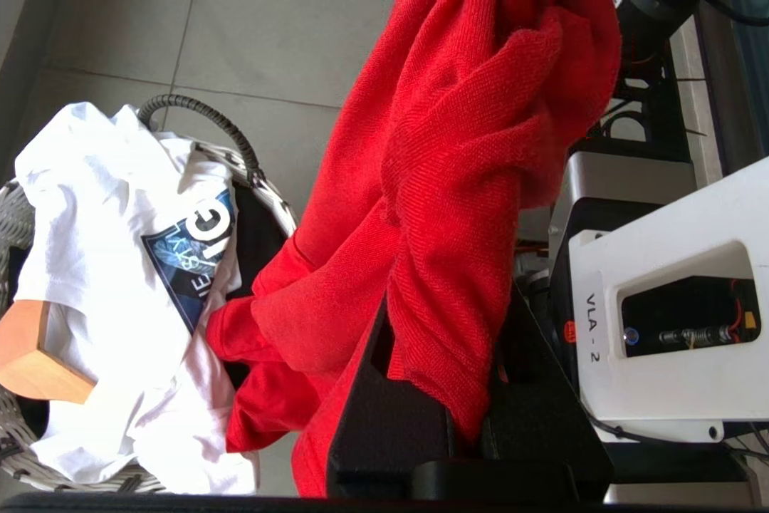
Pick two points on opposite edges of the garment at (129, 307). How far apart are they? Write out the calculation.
Real size: about 37.0 cm
Endpoints: (114, 116), (143, 466)
Apparent size = sqrt((143 - 114)^2 + (466 - 116)^2) = 351 px
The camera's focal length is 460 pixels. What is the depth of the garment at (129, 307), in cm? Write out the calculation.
Depth = focal length * real size / apparent size = 460 * 37.0 / 351 = 48.5 cm
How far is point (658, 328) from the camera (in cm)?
44.4
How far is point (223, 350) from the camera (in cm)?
45.9
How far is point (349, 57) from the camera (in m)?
1.012
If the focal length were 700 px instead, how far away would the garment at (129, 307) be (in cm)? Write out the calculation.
Depth = focal length * real size / apparent size = 700 * 37.0 / 351 = 73.8 cm
